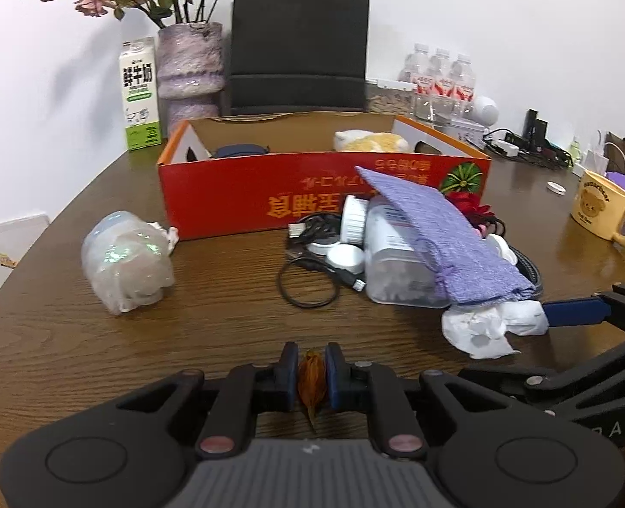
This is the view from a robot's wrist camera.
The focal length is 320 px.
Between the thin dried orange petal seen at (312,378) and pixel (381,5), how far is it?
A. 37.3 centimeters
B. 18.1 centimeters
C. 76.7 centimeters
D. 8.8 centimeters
C
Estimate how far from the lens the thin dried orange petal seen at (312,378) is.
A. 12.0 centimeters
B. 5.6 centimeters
A
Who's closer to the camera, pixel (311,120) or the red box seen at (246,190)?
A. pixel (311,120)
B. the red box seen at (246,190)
B
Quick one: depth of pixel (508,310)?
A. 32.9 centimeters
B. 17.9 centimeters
B
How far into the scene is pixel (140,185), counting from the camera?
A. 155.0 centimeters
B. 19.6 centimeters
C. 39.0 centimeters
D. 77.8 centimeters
C
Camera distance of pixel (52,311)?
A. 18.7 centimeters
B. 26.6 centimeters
A
